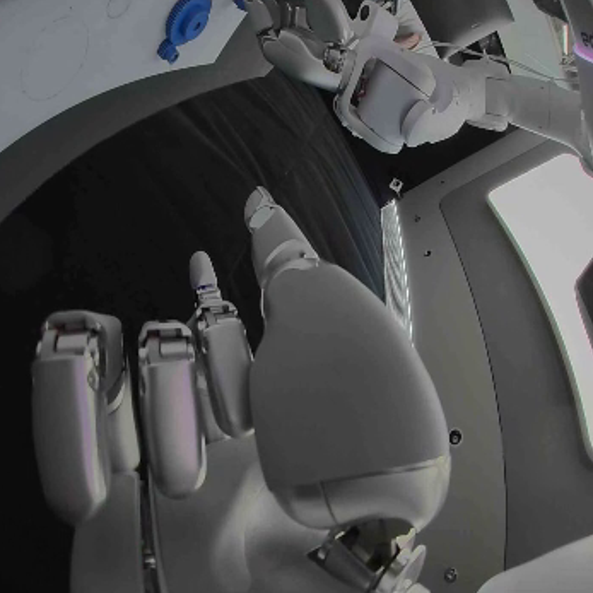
- shallower of the spot at pixel column 448, row 178 and the spot at pixel column 269, row 159: The spot at pixel column 269, row 159.
- measured depth of the spot at pixel column 428, row 176: 264 centimeters.
- distance camera to the spot at pixel column 334, row 226: 156 centimeters.
